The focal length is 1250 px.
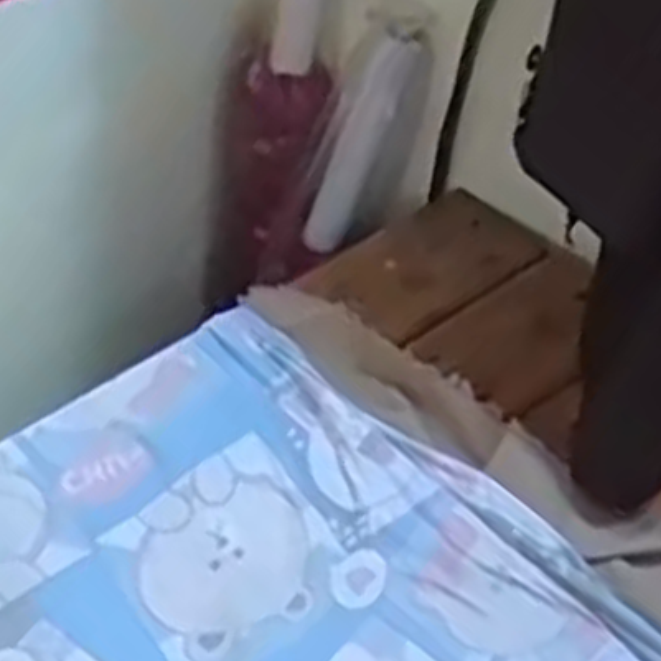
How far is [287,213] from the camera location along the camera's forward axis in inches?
40.63

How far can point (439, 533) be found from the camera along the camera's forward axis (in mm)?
744

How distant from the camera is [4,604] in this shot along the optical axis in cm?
70.5

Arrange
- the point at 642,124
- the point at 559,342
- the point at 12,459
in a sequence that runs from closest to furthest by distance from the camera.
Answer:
the point at 642,124, the point at 12,459, the point at 559,342

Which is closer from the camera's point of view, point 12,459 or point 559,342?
point 12,459

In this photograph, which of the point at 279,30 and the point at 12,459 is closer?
the point at 12,459

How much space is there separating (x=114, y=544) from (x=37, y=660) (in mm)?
85

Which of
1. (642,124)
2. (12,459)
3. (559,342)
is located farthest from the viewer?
(559,342)

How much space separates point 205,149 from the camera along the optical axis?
39.24 inches

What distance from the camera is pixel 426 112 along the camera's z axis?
3.116 feet

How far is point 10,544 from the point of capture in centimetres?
72.6

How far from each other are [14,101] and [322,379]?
341 mm

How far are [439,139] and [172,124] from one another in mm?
206

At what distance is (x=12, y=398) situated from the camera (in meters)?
1.06

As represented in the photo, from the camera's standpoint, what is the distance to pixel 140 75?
0.96 meters

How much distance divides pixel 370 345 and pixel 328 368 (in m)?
0.04

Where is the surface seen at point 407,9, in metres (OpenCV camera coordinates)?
(0.055, -0.228, 0.916)

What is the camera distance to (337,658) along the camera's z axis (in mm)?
692

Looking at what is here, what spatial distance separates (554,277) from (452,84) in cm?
16.0

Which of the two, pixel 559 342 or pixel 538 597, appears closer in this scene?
pixel 538 597

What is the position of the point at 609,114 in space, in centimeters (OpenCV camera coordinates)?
(15.2, -11.7, 69.8)

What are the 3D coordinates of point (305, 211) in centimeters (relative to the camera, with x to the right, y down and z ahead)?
(-2.0, -9.5, 102.2)

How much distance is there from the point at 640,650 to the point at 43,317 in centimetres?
57.1
